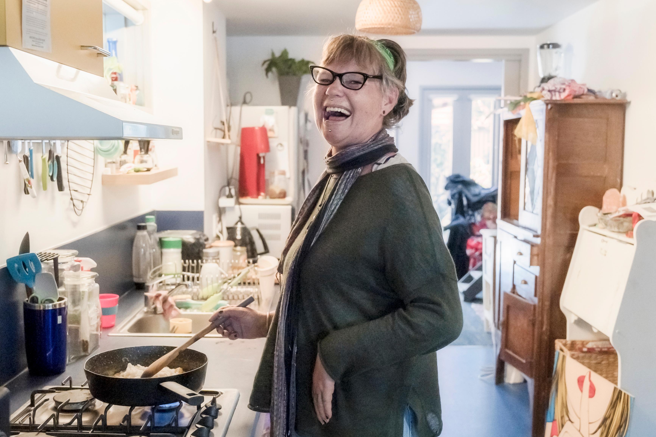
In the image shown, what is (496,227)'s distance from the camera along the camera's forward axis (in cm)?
668

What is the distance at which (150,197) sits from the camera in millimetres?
3421

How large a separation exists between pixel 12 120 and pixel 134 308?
147 cm

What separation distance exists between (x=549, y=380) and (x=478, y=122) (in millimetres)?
5162

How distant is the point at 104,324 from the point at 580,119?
2.61m

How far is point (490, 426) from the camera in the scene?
3.49 metres

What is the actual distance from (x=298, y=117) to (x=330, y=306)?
4.33m

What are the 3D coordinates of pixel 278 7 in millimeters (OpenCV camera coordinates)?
(-329, -1403, 4306)

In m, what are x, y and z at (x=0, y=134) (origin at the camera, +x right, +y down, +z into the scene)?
(-0.55, -0.14, 1.08)

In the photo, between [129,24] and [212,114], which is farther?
[212,114]

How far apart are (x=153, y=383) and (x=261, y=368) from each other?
0.24 metres

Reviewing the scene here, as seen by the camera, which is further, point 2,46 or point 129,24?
point 129,24

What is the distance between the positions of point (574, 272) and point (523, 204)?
71 centimetres

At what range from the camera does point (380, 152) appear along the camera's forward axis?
1.35m

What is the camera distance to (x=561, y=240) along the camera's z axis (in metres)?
3.45

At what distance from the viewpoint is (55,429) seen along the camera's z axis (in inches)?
51.1

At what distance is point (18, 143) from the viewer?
1.72 m

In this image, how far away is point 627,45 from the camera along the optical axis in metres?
3.77

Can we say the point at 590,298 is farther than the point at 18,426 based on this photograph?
Yes

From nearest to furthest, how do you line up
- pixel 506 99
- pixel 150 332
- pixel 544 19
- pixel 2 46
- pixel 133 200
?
1. pixel 2 46
2. pixel 150 332
3. pixel 133 200
4. pixel 506 99
5. pixel 544 19

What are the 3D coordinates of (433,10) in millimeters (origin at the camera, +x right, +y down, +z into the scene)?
(721, -1431, 4475)

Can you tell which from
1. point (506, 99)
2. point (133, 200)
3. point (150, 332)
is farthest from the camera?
point (506, 99)

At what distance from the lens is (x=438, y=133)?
27.0ft
